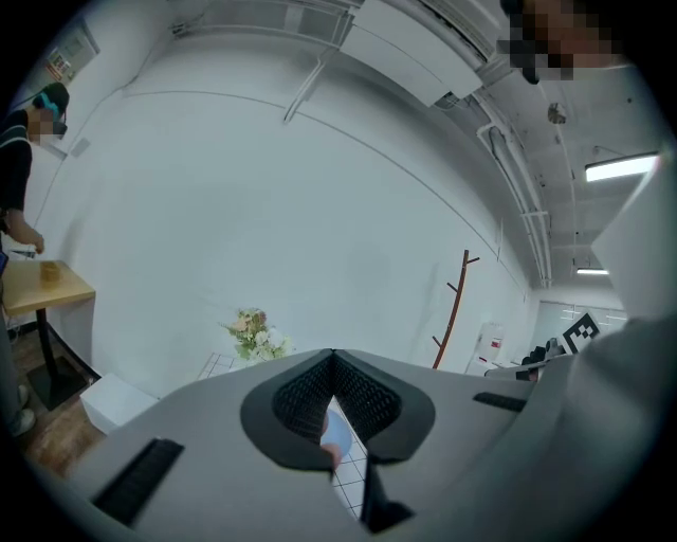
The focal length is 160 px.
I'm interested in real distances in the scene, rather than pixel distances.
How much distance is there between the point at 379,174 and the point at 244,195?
0.774 metres

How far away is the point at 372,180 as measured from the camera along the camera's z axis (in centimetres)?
86.5

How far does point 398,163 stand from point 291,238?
0.895 meters

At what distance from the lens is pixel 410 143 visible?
0.989 metres

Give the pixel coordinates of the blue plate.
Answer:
[334, 432]

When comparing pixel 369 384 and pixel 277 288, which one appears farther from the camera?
pixel 277 288

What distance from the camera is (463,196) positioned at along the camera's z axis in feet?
3.967

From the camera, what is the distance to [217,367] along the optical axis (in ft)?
1.611

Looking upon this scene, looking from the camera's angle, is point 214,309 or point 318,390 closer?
point 318,390

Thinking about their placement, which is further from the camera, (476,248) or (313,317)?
(476,248)

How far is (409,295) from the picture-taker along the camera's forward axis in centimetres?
96.2

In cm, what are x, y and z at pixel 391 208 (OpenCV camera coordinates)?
(35.1, -38.1, 90.8)

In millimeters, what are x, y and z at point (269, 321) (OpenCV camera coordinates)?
(-305, 239, 693)

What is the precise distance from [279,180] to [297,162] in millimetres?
144

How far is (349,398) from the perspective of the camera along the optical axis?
0.085m

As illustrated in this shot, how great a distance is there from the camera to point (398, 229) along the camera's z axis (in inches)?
36.37

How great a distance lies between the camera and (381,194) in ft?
2.898

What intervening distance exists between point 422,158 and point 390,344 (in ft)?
4.647
